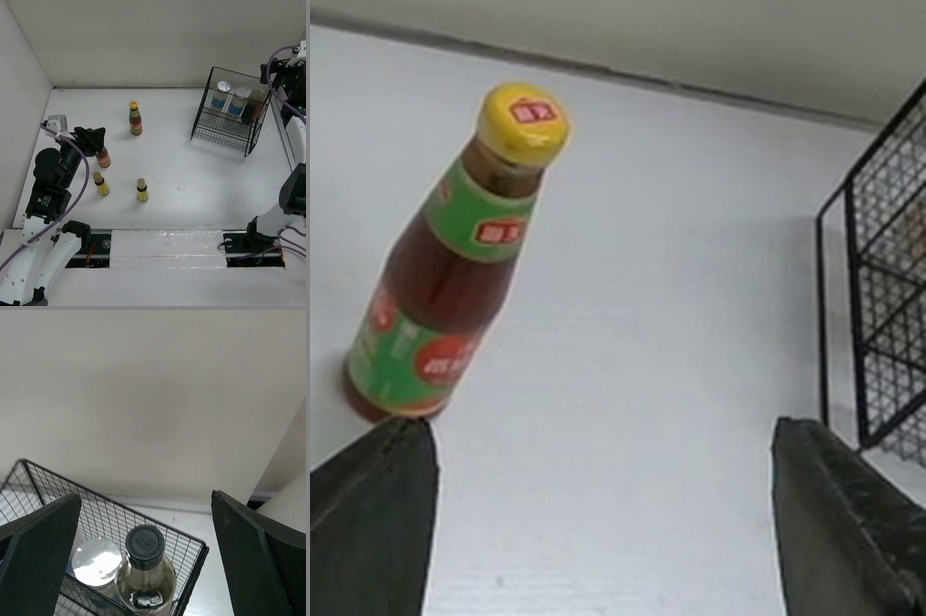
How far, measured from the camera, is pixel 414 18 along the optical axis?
709 mm

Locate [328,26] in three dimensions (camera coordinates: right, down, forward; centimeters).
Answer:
(-17.7, -17.2, 67.5)

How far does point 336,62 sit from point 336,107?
3.9 cm

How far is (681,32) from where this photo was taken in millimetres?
775

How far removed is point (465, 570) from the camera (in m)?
0.49

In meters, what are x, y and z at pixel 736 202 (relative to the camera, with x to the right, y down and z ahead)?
(0.080, -0.070, 0.736)

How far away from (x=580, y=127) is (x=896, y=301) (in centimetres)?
24.0

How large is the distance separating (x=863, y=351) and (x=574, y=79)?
262 millimetres

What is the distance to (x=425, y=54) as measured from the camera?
688 mm

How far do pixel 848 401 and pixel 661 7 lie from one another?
29.9cm

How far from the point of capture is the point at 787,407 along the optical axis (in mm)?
638

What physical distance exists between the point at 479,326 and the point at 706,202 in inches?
11.36

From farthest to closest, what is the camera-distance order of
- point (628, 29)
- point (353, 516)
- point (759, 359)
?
point (628, 29) → point (759, 359) → point (353, 516)

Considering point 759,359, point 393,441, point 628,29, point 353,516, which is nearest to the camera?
point 353,516

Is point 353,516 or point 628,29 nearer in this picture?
point 353,516

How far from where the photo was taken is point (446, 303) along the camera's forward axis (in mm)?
449

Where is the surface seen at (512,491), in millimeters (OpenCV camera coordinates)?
(-50, 88, 524)

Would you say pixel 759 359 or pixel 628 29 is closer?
pixel 759 359

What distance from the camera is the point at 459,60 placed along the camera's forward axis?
2.304ft

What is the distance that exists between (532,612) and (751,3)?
0.47 metres

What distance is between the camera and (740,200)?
73.8cm

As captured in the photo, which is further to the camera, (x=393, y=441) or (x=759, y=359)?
(x=759, y=359)

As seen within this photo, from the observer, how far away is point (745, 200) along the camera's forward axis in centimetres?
74.2
